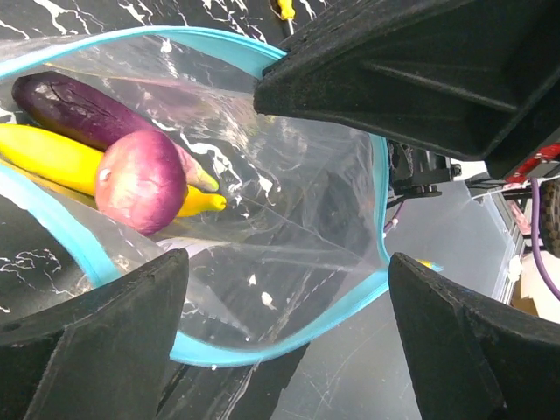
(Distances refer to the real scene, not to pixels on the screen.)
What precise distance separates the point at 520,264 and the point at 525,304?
156.9 cm

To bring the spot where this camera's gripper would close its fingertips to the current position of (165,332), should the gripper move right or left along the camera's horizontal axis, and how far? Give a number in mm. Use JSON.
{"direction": "left", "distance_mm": 40}

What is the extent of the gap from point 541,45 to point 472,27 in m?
0.019

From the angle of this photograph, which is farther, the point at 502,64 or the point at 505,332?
the point at 502,64

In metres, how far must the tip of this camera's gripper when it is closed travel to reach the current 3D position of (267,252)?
0.283

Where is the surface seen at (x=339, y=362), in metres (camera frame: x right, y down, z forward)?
(0.079, 0.200, 0.489)

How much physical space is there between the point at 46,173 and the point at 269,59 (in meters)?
0.224

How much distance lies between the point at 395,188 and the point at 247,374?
265mm

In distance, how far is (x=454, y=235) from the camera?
0.704m

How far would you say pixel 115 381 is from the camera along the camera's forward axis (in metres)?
0.090

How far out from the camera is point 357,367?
1.671 ft

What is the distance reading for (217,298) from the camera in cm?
39.0

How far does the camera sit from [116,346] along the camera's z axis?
90 mm

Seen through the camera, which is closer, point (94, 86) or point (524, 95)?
point (524, 95)

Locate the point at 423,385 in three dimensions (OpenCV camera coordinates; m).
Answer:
(0.042, 0.051, 0.108)

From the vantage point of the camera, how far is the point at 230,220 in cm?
40.8

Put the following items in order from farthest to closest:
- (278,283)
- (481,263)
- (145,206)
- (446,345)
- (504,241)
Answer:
1. (504,241)
2. (481,263)
3. (278,283)
4. (145,206)
5. (446,345)

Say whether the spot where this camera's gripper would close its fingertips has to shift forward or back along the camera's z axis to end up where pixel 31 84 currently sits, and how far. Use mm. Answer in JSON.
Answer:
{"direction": "forward", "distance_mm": 117}

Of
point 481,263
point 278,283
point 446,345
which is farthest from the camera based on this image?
point 481,263

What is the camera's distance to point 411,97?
12.1cm

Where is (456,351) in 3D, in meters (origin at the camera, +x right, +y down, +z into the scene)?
(0.041, 0.033, 0.087)

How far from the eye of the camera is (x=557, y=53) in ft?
0.311

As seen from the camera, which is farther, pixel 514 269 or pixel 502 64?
pixel 514 269

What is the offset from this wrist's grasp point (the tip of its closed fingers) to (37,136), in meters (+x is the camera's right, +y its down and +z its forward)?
(-0.169, -0.069, 0.113)

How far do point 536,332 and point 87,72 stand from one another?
1.210ft

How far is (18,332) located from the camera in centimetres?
7.1
